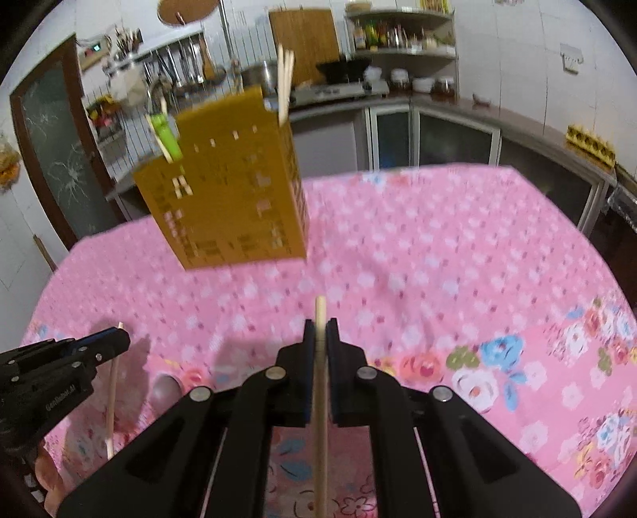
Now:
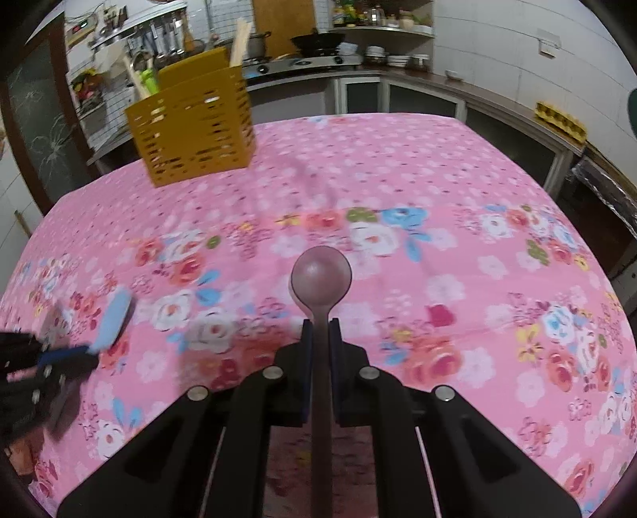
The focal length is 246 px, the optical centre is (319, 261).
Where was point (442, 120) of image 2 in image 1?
[504, 174]
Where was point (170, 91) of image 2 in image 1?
[196, 155]
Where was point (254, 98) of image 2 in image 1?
hidden
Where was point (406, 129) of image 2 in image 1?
[474, 194]
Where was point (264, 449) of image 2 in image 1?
on the gripper
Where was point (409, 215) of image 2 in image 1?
[507, 347]
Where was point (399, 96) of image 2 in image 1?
[429, 125]
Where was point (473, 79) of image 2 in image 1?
[500, 102]
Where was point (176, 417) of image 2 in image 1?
on the gripper
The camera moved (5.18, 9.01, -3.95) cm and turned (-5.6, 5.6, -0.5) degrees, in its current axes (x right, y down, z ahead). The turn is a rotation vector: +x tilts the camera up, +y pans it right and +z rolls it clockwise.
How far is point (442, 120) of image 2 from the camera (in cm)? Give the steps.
In image 1: (504, 174)
Lens distortion: too large to triangulate
Depth ≈ 37.3 cm
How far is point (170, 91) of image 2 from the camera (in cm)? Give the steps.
In image 1: (196, 155)
Lens distortion: too large to triangulate
Depth ≈ 19.1 cm
